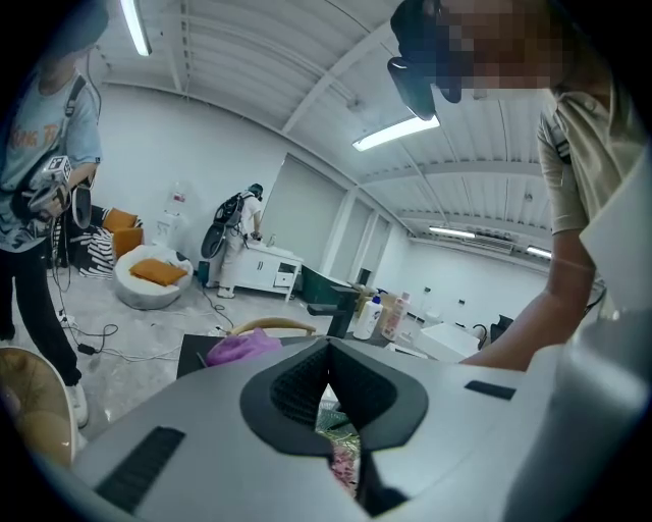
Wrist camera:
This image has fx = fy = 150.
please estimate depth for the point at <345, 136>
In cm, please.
around 207.0 cm
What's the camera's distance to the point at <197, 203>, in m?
around 1.868 m
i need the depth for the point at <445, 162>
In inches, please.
around 68.1 in
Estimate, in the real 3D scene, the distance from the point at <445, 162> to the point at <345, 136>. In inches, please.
around 64.6 in
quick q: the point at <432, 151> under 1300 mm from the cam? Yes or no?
no
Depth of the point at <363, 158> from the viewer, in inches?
around 99.5 in
